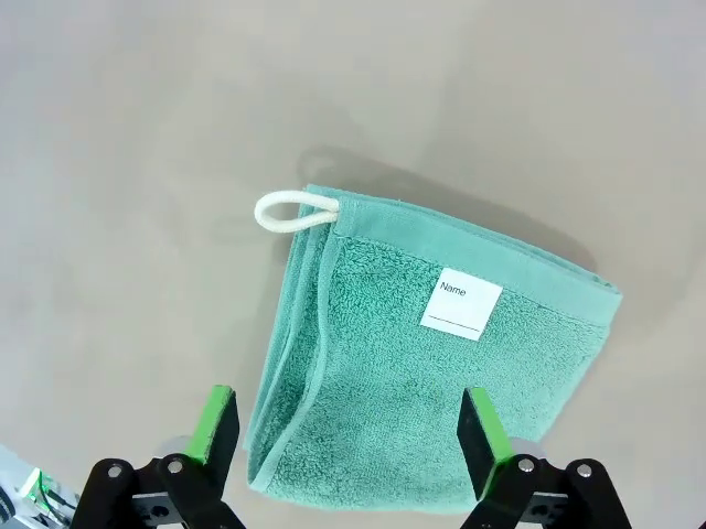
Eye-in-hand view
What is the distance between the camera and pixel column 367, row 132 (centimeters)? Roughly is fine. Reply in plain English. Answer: Seen from the camera, pixel column 367, row 132 lies at a depth of 18 centimeters.
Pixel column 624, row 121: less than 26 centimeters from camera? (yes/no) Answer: Yes.
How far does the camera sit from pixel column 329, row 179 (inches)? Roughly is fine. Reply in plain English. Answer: The distance between the lens and pixel column 329, row 179 is 7 inches.
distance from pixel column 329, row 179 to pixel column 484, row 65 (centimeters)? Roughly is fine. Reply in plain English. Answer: The distance of pixel column 329, row 179 from pixel column 484, row 65 is about 9 centimeters.
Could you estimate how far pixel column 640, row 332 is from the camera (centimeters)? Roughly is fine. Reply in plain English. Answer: Pixel column 640, row 332 appears at a camera distance of 21 centimeters.
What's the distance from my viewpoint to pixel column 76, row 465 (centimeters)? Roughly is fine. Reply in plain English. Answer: Looking through the camera, pixel column 76, row 465 is about 27 centimeters away.
